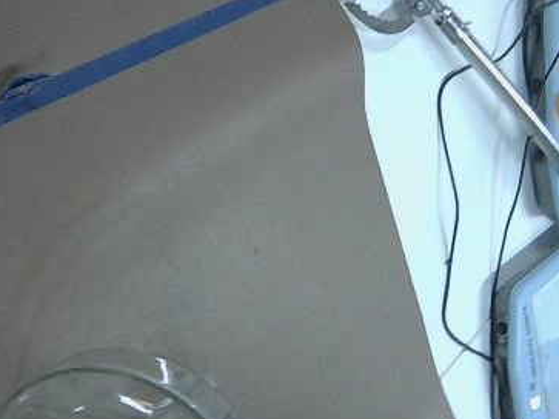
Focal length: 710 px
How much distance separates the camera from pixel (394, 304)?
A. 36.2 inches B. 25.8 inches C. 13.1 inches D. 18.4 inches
D.
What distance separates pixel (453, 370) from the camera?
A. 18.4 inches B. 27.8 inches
B.
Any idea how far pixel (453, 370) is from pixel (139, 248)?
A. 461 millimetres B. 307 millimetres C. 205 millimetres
A.
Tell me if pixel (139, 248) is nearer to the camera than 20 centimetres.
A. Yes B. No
B.
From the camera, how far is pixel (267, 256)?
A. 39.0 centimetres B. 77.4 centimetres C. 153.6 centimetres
A.
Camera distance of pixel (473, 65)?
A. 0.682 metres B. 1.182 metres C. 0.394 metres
A.
